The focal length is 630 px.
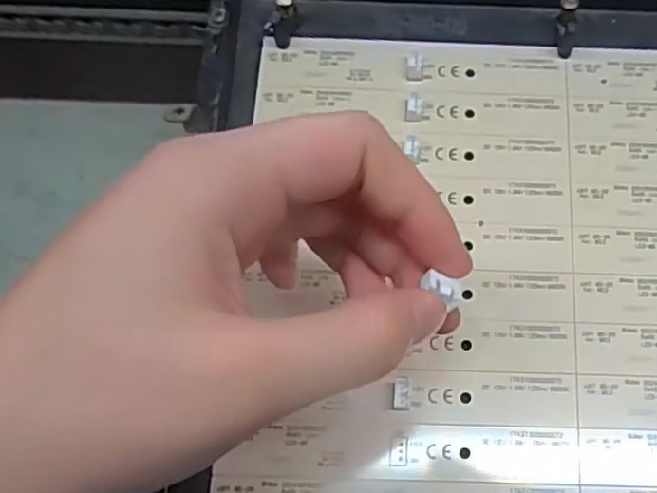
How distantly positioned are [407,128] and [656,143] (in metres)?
0.10

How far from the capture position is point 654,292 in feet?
0.74

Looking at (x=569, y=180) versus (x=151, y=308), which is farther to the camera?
(x=569, y=180)

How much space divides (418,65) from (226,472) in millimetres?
180

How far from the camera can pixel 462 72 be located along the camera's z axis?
27.7cm

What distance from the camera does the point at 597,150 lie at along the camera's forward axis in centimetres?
25.3

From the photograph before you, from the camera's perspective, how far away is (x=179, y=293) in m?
0.13

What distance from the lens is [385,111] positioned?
27.4cm

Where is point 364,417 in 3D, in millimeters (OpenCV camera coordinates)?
(13, 62, 223)

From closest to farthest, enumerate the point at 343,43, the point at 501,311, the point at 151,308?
the point at 151,308 < the point at 501,311 < the point at 343,43

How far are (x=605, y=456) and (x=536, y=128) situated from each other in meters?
0.14

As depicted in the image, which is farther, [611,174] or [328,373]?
[611,174]

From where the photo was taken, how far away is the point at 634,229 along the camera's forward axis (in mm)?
237

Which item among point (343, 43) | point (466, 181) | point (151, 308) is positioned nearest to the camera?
point (151, 308)

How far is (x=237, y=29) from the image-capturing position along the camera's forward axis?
0.987ft

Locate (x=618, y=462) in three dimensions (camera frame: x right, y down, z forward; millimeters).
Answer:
(104, 76, 203)

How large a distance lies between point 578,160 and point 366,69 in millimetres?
98

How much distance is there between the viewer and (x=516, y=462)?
0.21m

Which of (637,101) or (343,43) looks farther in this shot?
(343,43)

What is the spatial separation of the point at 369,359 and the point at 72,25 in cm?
28.3

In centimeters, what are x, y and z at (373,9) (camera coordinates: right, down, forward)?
(2.2, -10.1, 29.4)

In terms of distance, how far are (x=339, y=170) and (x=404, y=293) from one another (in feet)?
0.11

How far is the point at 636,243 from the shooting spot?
234mm
